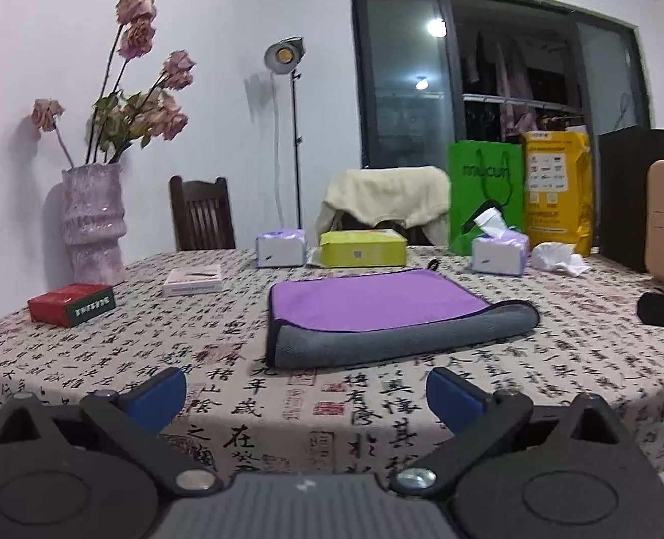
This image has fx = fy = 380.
> dist the grey underside at 377,344 to the red box at 69,302 (centimeters)?
40.3
> I'd like the distance from the camera to pixel 550,210. Report lengths in centimeters.
79.9
> depth of the patterned tablecloth at 259,395
Report lengths in centimeters.
28.0
> Estimate the distance from the camera to the red box at 69,302. Report lengths in centimeters.
41.8
> For this image, determine the depth of the grey underside at 377,344. Report lengths in centimeters.
33.6
